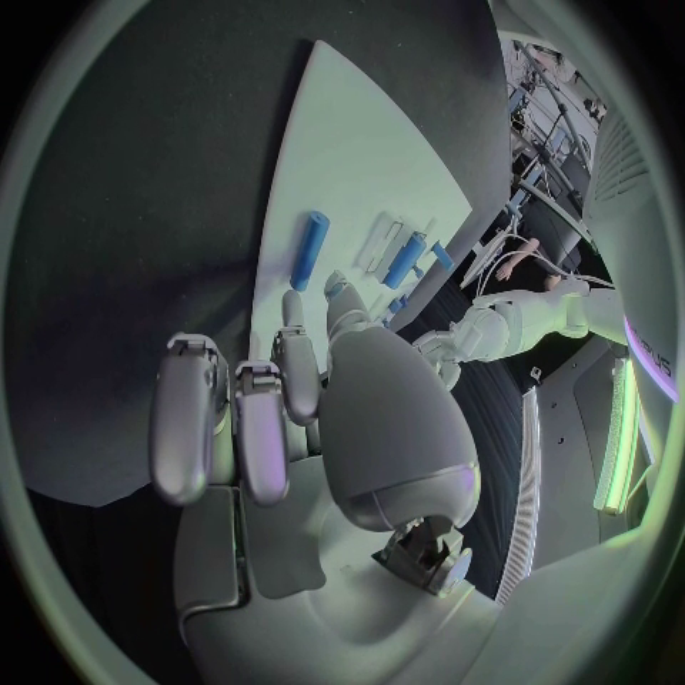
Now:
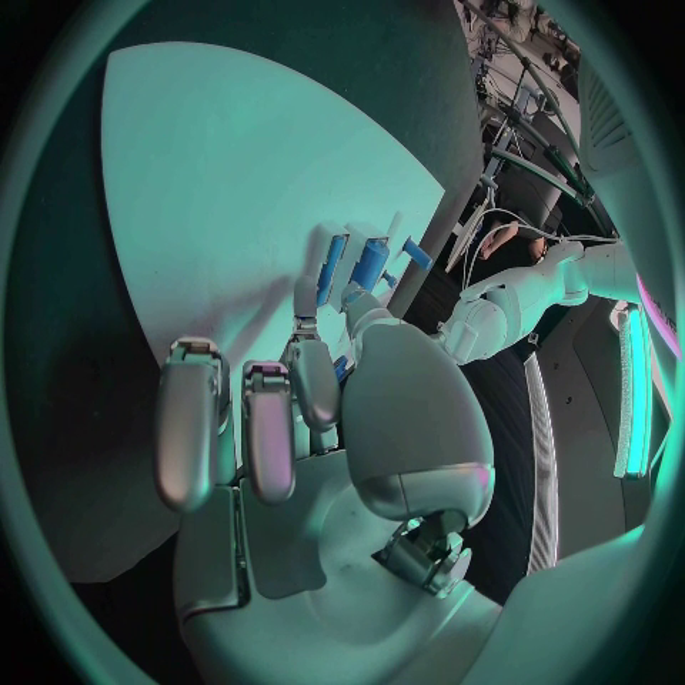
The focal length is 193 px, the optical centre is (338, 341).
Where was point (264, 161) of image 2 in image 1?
[369, 158]
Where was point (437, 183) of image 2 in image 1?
[466, 201]
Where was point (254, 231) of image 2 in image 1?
[350, 200]
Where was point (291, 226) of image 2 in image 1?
[369, 205]
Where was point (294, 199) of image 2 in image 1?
[376, 188]
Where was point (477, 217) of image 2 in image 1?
[498, 241]
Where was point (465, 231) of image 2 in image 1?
[485, 252]
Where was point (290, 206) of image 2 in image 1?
[373, 191]
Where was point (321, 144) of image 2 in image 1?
[400, 157]
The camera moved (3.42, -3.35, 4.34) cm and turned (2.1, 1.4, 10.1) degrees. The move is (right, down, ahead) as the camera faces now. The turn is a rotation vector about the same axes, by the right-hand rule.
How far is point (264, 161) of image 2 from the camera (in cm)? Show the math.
Match in image 1: (369, 158)
Lens distortion: too large to triangulate
Depth ≈ 6.9 cm
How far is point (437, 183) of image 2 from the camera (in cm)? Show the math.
Match in image 1: (466, 201)
Lens distortion: too large to triangulate
Depth ≈ 22.6 cm
